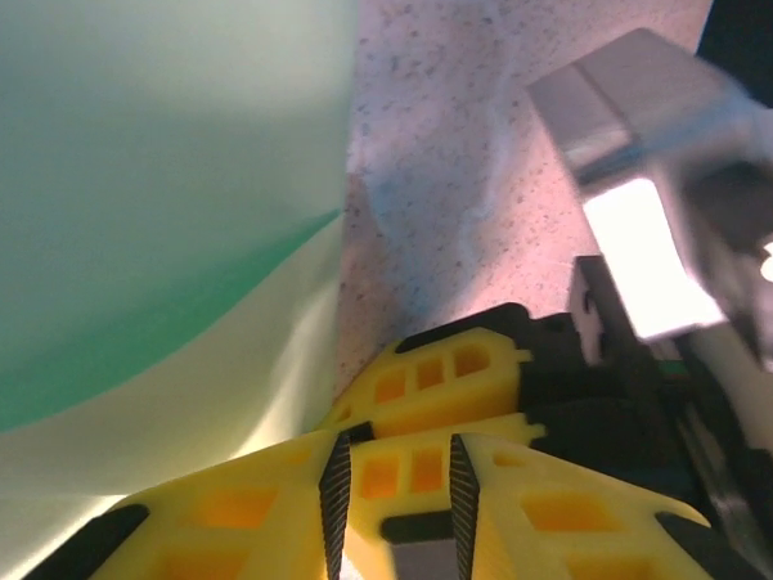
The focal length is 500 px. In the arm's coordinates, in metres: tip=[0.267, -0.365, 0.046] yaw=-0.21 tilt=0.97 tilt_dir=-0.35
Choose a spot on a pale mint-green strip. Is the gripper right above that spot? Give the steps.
Pale mint-green strip: at (98, 362)
Where the gripper would land: (267, 374)
Gap right in the image ≈ -0.029 m
Gap up in the image ≈ 0.027 m
Image right, in the arm's axes = (cos(yaw), sin(yaw)) = (cos(-0.21), sin(-0.21)) = (0.978, -0.208)
Image up, in the arm's axes = (-sin(yaw), cos(yaw)) = (0.208, 0.978)
Move = gap right × image right + gap up × image up = -0.029 × (0.978, -0.208) + 0.027 × (0.208, 0.978) = (-0.023, 0.032) m
New position = tip + move = (0.267, -0.365) + (-0.023, 0.032) = (0.244, -0.333) m
Length of the move = √((-0.023)² + 0.032²) = 0.039 m
Lined up (within 0.02 m)? 0.039 ≥ 0.02, so no
